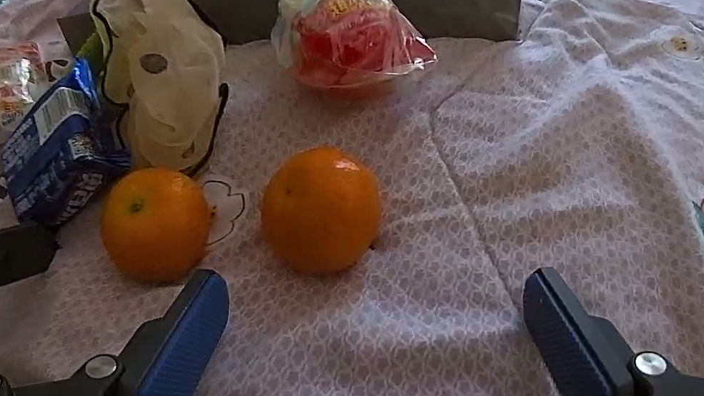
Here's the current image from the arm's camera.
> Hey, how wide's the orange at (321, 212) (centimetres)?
3.7 centimetres.
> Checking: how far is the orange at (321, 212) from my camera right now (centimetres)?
12.4 centimetres.
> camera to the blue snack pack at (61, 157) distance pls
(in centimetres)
14.3 centimetres.
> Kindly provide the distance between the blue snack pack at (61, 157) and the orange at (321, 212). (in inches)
4.4 inches.
